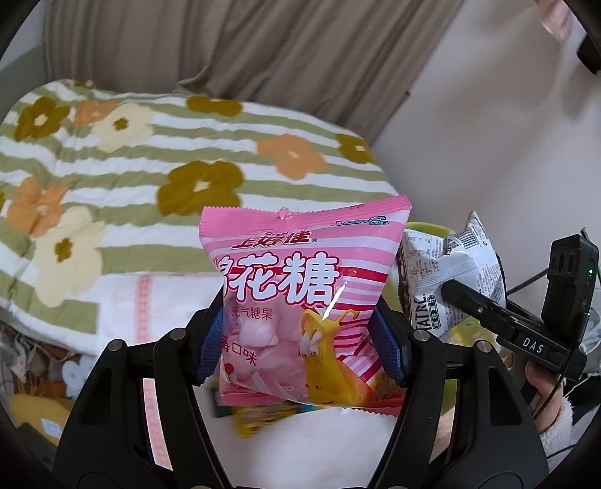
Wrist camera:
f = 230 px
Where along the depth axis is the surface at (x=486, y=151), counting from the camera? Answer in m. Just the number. 0.72
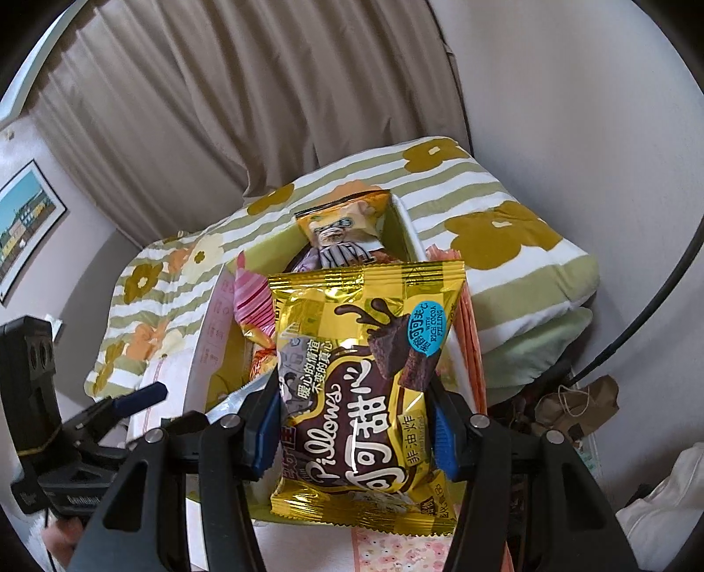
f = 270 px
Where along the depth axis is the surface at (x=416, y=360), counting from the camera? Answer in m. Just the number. 0.09
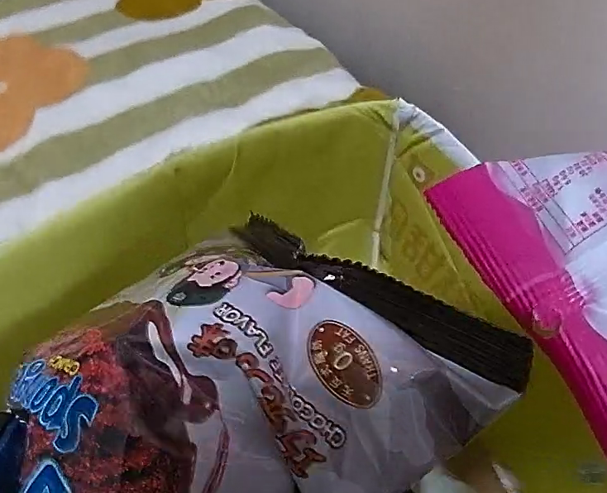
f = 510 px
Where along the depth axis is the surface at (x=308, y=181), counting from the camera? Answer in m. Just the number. 0.26
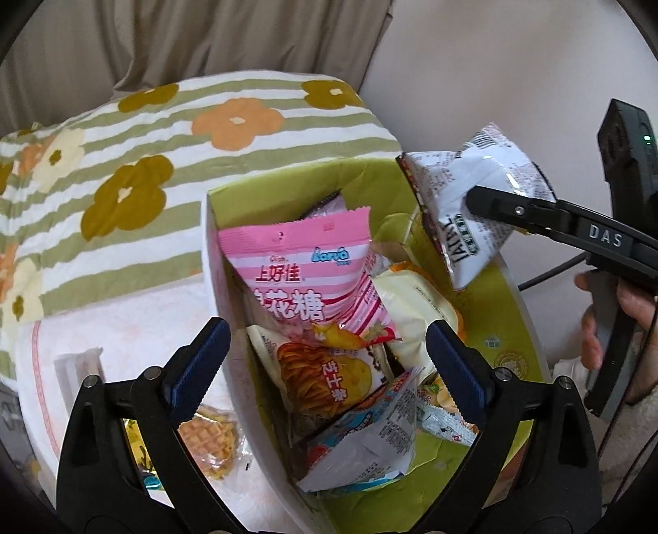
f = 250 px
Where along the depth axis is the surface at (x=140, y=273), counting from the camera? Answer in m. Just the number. 0.41
